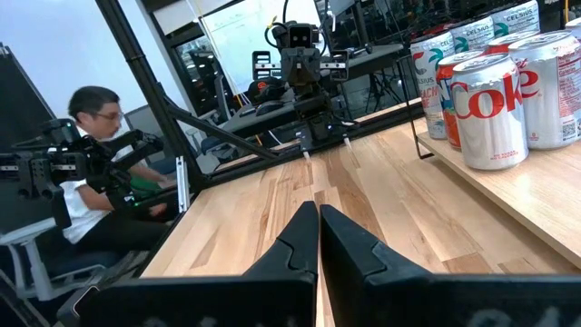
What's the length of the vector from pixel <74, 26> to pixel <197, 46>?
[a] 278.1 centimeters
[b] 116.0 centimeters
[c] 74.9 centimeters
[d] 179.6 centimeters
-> b
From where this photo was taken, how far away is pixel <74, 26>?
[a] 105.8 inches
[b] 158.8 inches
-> a
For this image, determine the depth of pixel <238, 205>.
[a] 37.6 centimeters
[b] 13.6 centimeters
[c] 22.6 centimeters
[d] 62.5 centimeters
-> d
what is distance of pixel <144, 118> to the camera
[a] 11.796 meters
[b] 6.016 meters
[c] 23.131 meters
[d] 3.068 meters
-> d
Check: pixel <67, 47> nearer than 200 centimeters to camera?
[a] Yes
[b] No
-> b
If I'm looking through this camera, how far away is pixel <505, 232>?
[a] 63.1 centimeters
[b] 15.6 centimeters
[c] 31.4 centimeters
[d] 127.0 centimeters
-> c
